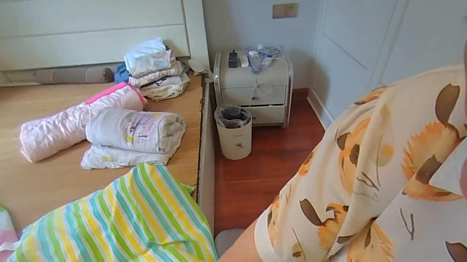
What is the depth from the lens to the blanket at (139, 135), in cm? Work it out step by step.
Opposite edges: (85, 130), (185, 130)
Actual span parallel to the image plane ≈ 40.8 cm
Span in pixels = 185 - 85 = 100 px
Focal length ≈ 230 px
Distance from the camera = focal length · actual span / span in pixels = 230 · 40.8 / 100 = 93.8 cm
